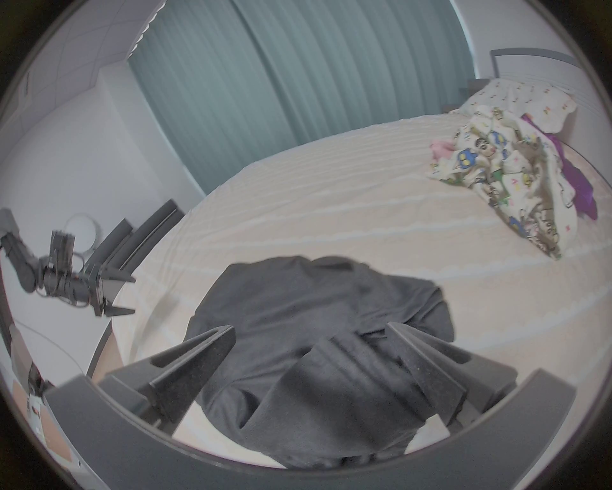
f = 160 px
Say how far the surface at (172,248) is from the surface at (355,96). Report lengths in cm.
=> Roughly 154.3 cm.
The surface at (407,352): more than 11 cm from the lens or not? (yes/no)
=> no
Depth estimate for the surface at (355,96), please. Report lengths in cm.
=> I'd estimate 98.1 cm.
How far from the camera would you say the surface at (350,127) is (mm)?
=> I'd say 1179 mm.
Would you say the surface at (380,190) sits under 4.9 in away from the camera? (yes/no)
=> no
